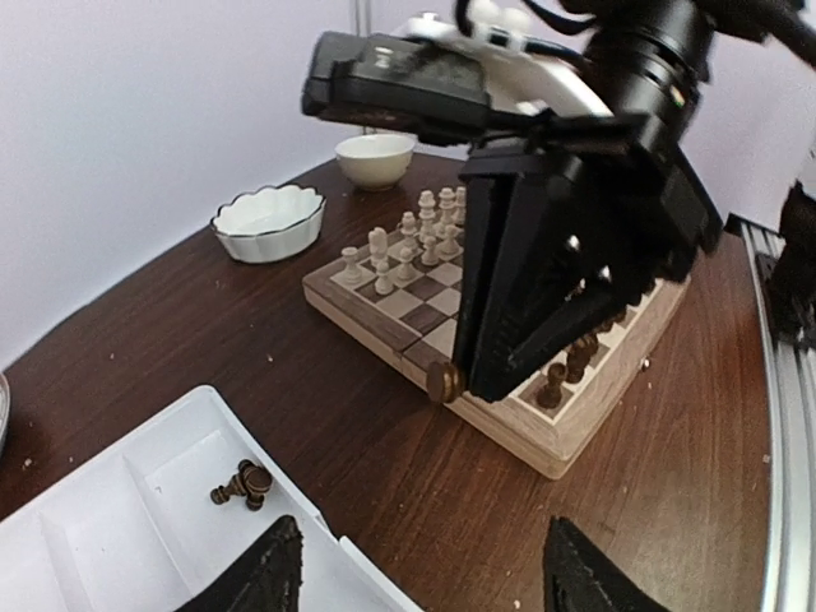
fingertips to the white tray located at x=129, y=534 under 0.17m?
nope
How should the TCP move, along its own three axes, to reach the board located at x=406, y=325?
left 0.014m; down 0.059m; forward 0.246m
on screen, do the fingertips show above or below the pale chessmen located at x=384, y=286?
below
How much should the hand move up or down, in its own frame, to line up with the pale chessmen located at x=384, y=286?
down 0.041m
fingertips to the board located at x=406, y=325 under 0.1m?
nope
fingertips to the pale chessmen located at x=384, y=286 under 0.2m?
nope
